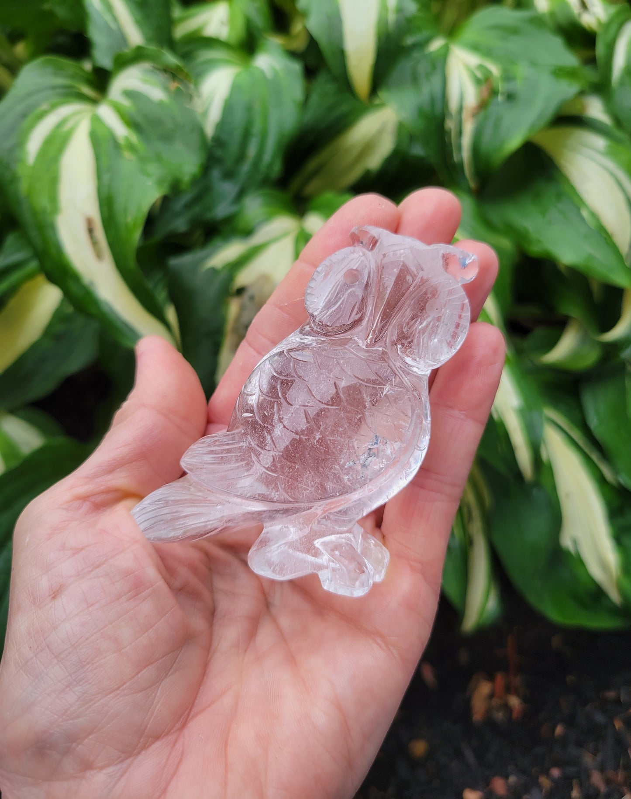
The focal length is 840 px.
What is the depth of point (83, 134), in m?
0.367
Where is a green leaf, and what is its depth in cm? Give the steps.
Location: (482, 89)
Edges: (411, 129), (565, 46)
Size in pixels = sqrt((565 - 411)^2 + (129 - 46)^2) = 175 px
Actual size: about 8.0 cm
Distance from the camera = focal length * actual size / size in pixels = 840 * 8.0 / 175 = 38.4 cm
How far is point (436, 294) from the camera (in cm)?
30.7
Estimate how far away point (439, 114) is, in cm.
38.2
